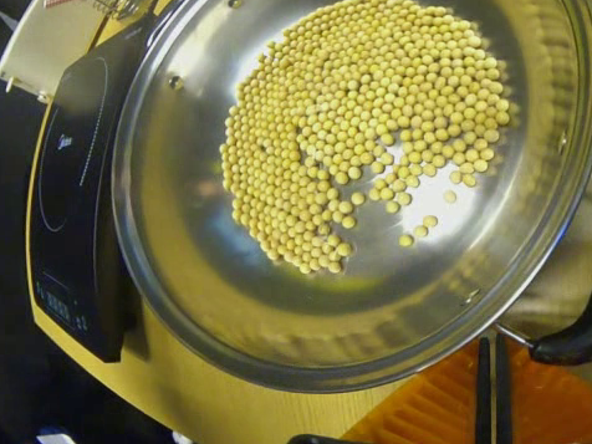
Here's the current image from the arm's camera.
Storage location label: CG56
**Range to the steel pot at 358,141?**
About 7.7 inches

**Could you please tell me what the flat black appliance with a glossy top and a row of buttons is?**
An induction cooktop

**i need the depth for pixel 314,156**
About 8.3 inches

**Tell me how much more distant pixel 358,411 is than pixel 564,245.**
About 2.2 inches

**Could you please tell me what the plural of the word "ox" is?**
The plural of "ox" is "oxen".

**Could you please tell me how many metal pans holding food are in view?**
There is one metal pan holding food.

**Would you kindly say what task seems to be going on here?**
Someone seems to be preparing or cooking soybeans in a pan.

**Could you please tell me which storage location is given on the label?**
The storage location given is CG56.

